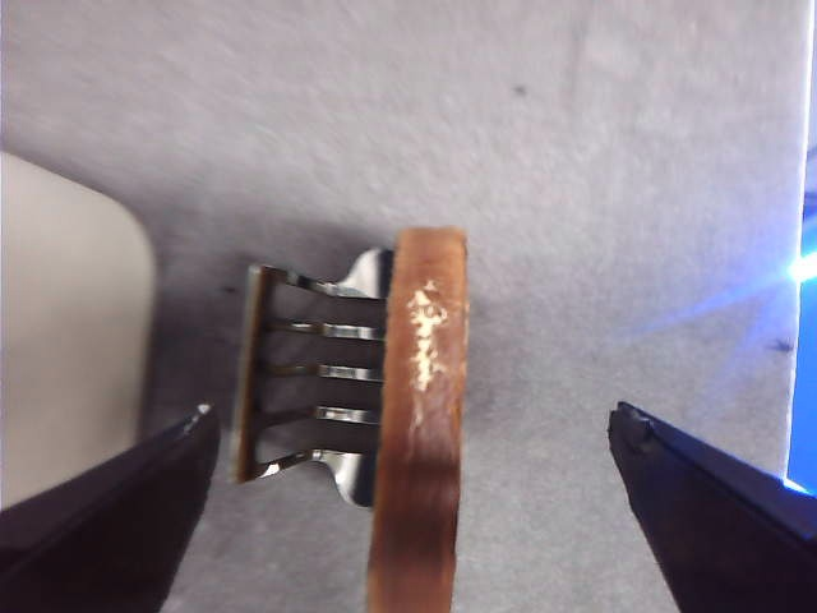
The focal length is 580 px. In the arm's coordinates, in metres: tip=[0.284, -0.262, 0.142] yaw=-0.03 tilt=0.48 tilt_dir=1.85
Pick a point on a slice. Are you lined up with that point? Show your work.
Slice: pixel (412, 556)
Spot straight below the gripper: (417, 424)
Error right in the image ~ 0.001 m
Error up in the image ~ -0.025 m
Image right, in the arm's axes = (cos(yaw), sin(yaw)) = (cos(-0.03), sin(-0.03)) = (1.000, -0.030)
Image up, in the arm's axes = (-sin(yaw), cos(yaw)) = (0.030, 1.000)
Move = error right * image right + error up * image up = 0.001 * (1.000, -0.030) + (-0.025) * (0.030, 1.000) = (0.000, -0.025) m
Target = tip + move = (0.284, -0.262) + (0.000, -0.025) = (0.284, -0.287) m
Length of the move = sqrt(0.000**2 + (-0.025)**2) = 0.025 m
Lined up (within 0.02 m)? 0.025 >= 0.02, so no
